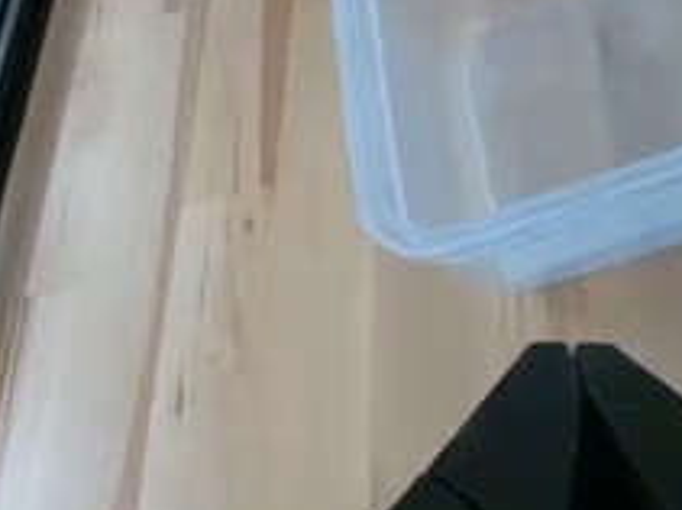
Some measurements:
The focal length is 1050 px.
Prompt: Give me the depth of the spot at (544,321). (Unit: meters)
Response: ~0.335 m.

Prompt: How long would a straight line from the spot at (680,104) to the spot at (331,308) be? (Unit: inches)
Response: ~5.6 in.

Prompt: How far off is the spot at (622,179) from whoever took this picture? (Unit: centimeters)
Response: ~28.3 cm.

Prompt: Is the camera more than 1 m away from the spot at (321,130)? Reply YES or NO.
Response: NO.

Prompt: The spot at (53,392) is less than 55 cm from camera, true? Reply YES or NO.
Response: YES.

